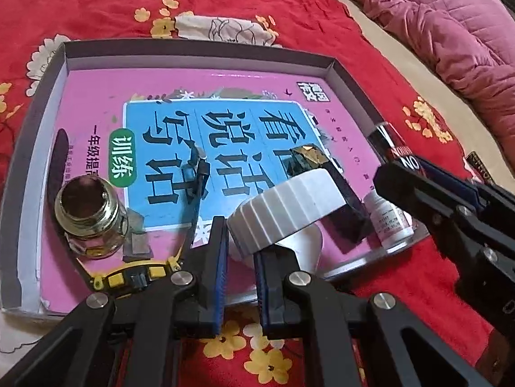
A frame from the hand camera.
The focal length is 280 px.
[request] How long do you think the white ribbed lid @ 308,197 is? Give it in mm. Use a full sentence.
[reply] At full length, the white ribbed lid @ 308,197 measures close to 45mm.
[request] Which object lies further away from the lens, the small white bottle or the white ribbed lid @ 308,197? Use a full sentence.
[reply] Depth comparison of the small white bottle and the white ribbed lid @ 308,197: the farther is the small white bottle.
